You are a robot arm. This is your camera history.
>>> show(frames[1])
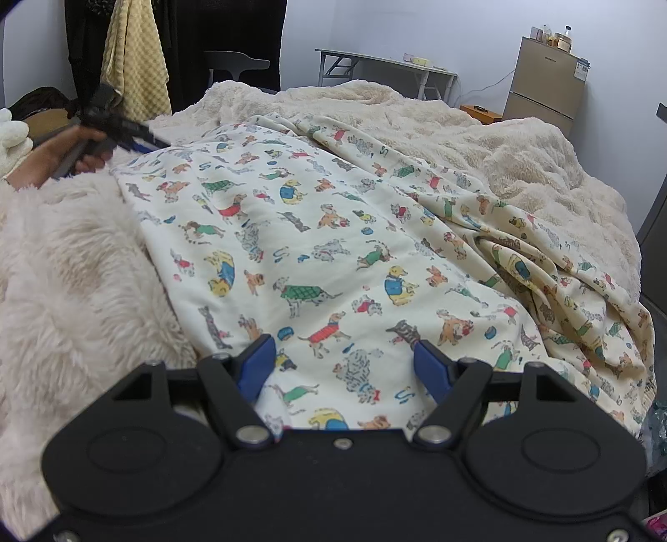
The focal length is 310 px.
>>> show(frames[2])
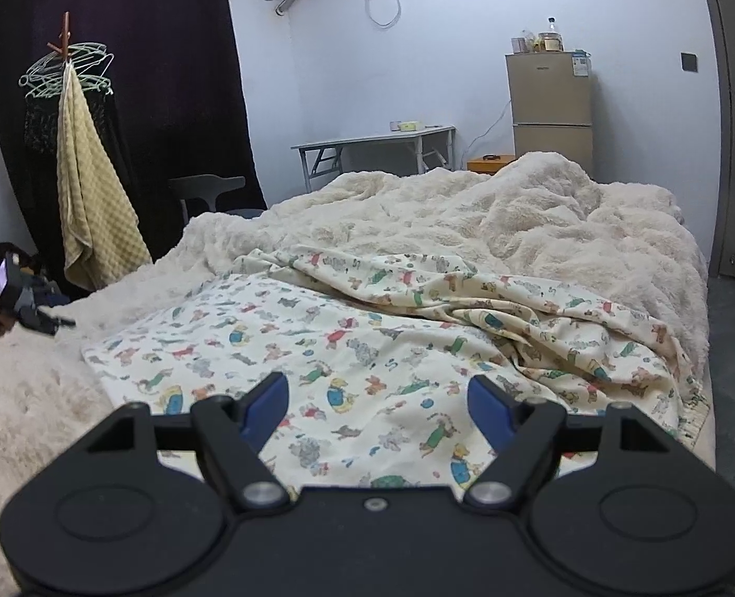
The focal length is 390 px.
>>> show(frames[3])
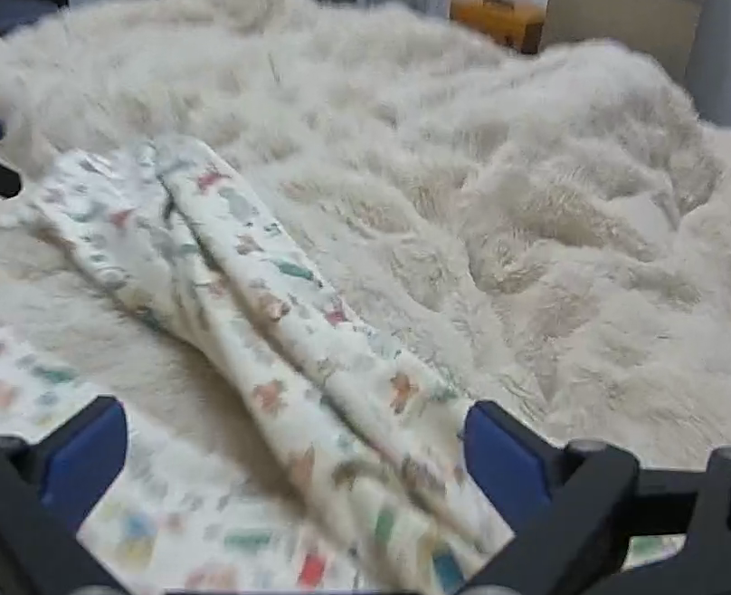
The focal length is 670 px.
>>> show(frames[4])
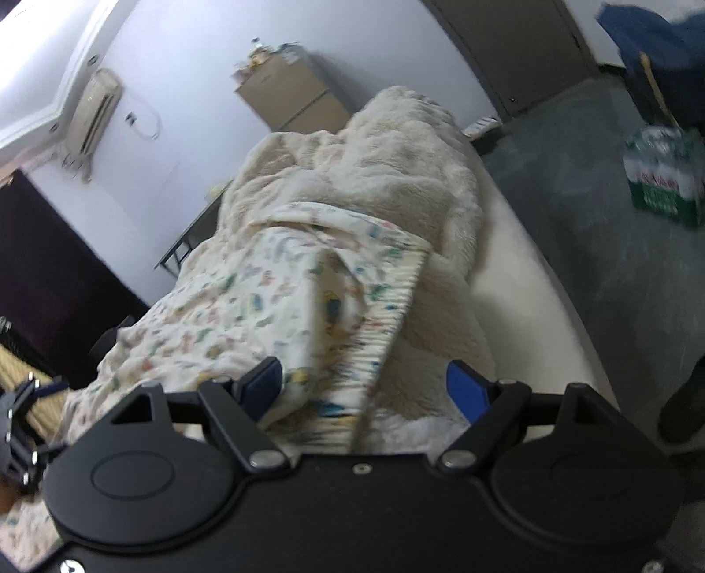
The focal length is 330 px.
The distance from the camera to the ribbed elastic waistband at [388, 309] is 187 mm.
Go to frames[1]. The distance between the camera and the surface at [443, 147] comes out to 517 mm.
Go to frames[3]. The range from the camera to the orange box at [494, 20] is 1687 mm.
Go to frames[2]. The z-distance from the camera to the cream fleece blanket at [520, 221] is 592 mm.
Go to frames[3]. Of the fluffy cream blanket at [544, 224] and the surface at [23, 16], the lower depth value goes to the fluffy cream blanket at [544, 224].
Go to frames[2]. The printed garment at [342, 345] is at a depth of 321 mm.
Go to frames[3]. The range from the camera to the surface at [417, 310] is 401 mm.
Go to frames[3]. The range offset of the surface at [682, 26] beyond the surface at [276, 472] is 1076 mm.
